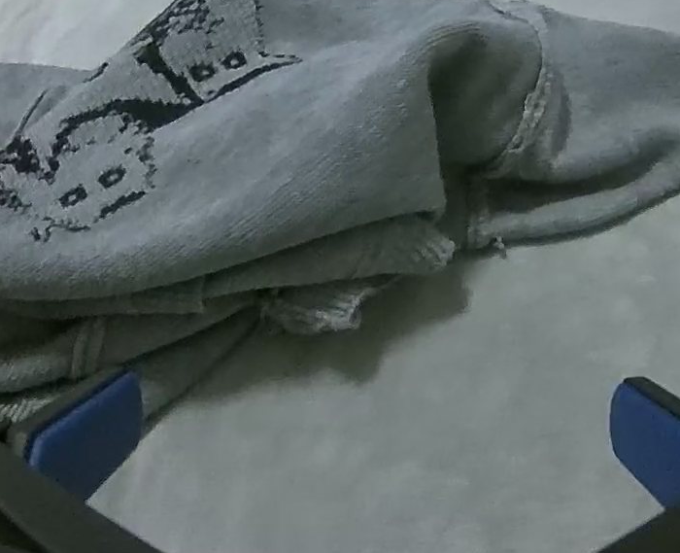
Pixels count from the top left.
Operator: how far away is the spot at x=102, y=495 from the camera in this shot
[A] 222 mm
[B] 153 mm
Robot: [A]
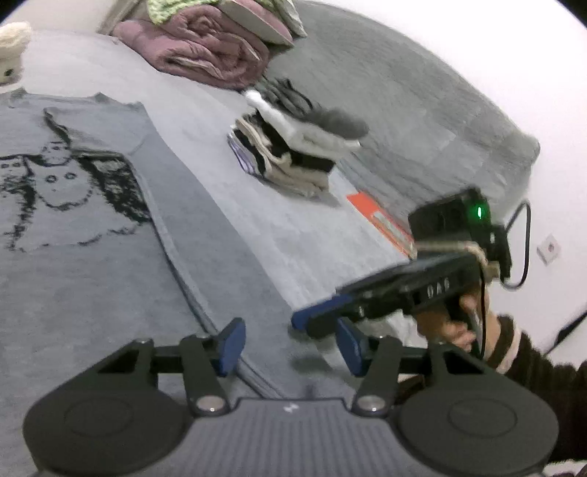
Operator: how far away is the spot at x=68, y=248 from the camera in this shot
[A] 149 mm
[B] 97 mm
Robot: [A]
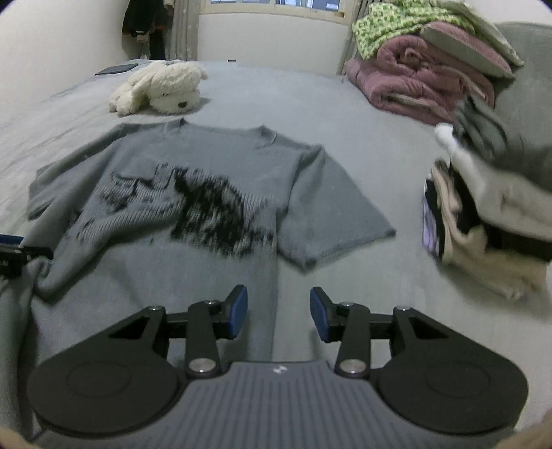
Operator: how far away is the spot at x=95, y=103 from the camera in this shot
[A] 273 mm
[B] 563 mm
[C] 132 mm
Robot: [B]
